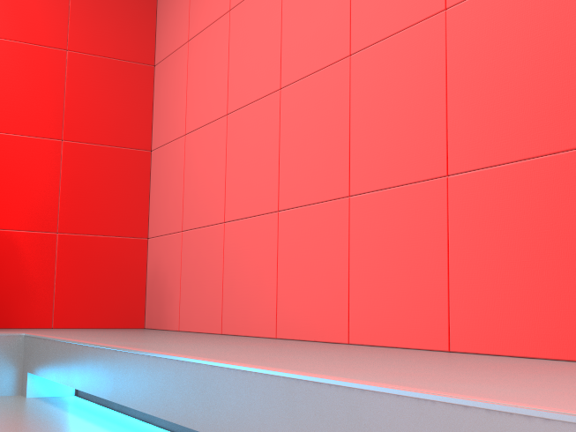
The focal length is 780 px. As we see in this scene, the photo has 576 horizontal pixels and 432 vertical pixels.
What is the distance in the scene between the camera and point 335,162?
9.07 feet

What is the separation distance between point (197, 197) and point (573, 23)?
2286 millimetres

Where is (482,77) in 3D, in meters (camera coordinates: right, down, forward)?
(0.54, -0.38, 2.15)

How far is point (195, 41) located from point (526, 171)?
95.3 inches

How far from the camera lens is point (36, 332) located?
135 inches

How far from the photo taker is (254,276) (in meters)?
3.24

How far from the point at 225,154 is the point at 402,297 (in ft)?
4.78

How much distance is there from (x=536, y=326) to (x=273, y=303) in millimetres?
1346

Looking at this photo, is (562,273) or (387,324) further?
(387,324)

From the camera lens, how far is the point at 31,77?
416 cm

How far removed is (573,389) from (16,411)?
2.14 metres

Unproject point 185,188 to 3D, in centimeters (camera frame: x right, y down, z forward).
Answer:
(-52, -14, 397)

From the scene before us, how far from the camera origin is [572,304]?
1.83 m

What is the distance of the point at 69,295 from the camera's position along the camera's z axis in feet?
13.6

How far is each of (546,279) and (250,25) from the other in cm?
201

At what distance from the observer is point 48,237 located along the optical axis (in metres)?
4.12

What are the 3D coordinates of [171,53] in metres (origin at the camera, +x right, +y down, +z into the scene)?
(-0.64, -0.89, 4.30)

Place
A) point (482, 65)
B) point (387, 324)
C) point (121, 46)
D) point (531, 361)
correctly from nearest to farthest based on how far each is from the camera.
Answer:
1. point (531, 361)
2. point (482, 65)
3. point (387, 324)
4. point (121, 46)

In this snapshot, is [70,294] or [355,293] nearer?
[355,293]

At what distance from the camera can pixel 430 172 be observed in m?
2.31

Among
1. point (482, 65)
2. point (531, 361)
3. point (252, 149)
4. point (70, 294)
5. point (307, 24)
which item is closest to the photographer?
point (531, 361)

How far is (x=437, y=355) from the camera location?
2004mm

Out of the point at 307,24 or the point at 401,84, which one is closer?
the point at 401,84
